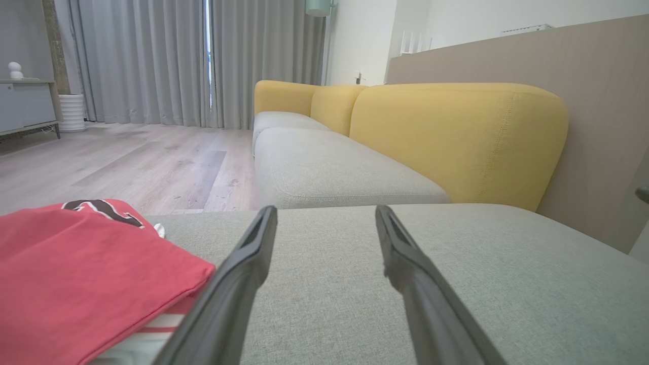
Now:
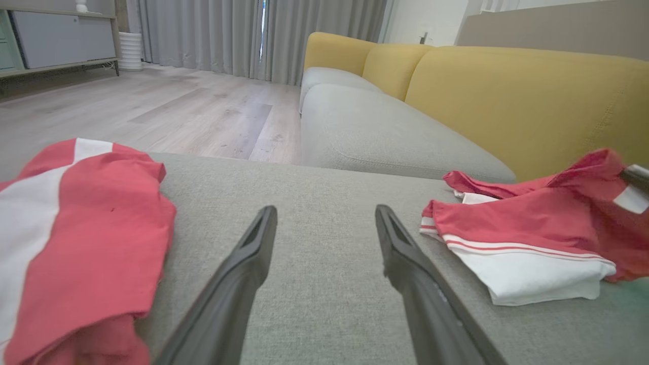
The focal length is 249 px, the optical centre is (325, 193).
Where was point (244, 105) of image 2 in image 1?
[197, 154]
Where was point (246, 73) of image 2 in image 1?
[197, 122]
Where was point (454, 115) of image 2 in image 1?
[390, 144]
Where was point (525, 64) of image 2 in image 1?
[436, 97]
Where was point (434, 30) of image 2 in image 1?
[366, 71]
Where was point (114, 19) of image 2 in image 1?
[53, 82]
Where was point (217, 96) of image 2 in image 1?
[168, 148]
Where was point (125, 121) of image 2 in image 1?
[69, 185]
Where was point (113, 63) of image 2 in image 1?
[54, 126]
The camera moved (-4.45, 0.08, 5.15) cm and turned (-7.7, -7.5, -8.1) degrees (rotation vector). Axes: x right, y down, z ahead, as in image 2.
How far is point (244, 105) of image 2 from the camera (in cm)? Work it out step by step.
In image 1: (197, 154)
Lens distortion: small
Corrected for the turn = (197, 154) rotated by (7.7, 7.5, 8.1) degrees = (241, 107)
Shift in x = 241 - 244 = -3 px, too small to triangulate
Depth ≈ 201.5 cm
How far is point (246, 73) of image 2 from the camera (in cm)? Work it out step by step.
In image 1: (197, 122)
Lens distortion: small
Corrected for the turn = (197, 122) rotated by (7.7, 7.5, 8.1) degrees = (244, 74)
Shift in x = 244 - 246 = -2 px, too small to triangulate
Depth ≈ 323.3 cm
